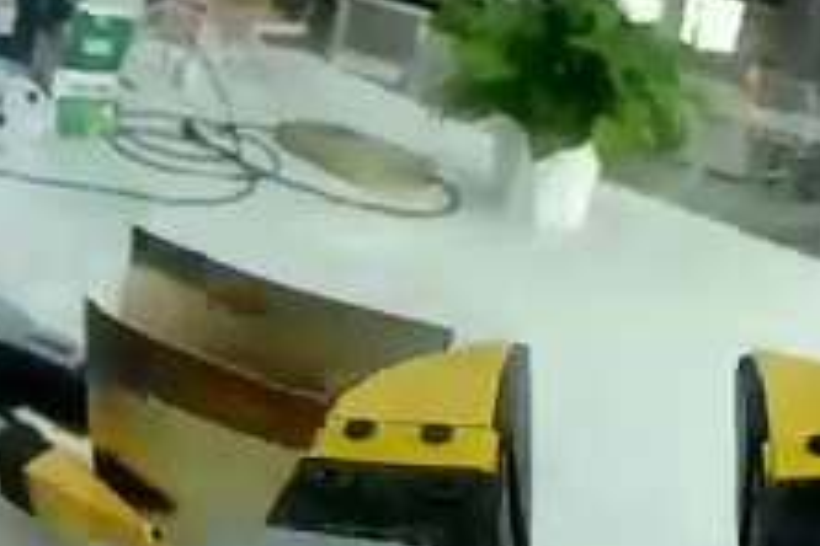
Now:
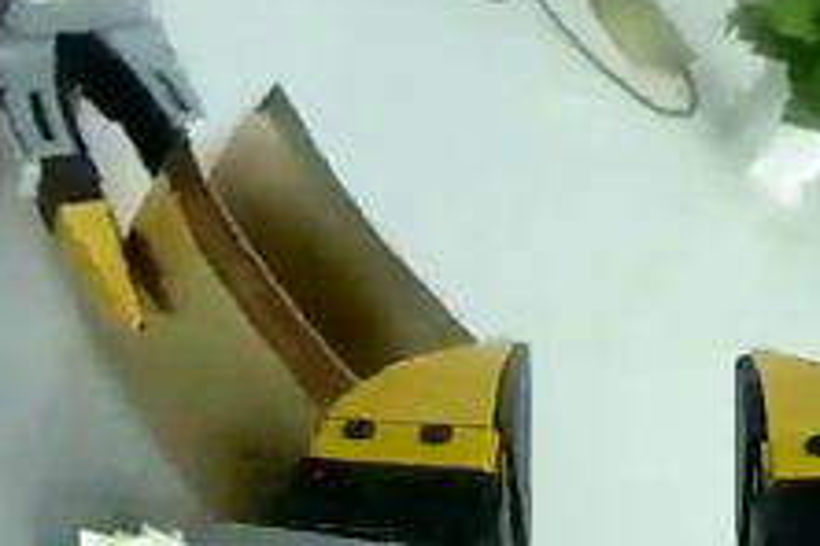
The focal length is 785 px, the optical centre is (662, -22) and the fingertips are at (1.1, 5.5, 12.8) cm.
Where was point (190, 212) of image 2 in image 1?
[137, 378]
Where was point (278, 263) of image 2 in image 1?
[227, 351]
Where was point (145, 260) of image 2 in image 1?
[122, 472]
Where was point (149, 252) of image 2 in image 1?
[122, 464]
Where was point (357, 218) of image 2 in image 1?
[264, 291]
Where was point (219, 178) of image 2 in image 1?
[141, 321]
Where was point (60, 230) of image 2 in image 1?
[36, 493]
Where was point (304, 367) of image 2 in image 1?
[287, 425]
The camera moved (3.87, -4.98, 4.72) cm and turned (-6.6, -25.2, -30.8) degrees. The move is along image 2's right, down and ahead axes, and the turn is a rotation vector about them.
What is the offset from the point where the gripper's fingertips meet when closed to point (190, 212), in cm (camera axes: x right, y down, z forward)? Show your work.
Match in image 1: (137, 378)
Lens distortion: too large to triangulate
Depth by eye ≈ 20.7 cm
Right of the camera ≈ -14.9 cm
Down from the camera ≈ 7.4 cm
From the fingertips = (right, down, depth) - fingertips = (-14.9, 7.4, 20.7) - (1.1, 5.5, 12.8) = (-16.0, 1.9, 7.9) cm
Between the fingers? no
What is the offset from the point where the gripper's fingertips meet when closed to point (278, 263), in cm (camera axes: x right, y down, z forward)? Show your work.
Match in image 1: (227, 351)
Lens distortion: too large to triangulate
Depth by eye ≈ 20.0 cm
Right of the camera ≈ -11.3 cm
Down from the camera ≈ 8.4 cm
From the fingertips = (right, down, depth) - fingertips = (-11.3, 8.4, 20.0) - (1.1, 5.5, 12.8) = (-12.4, 2.9, 7.2) cm
Between the fingers? no
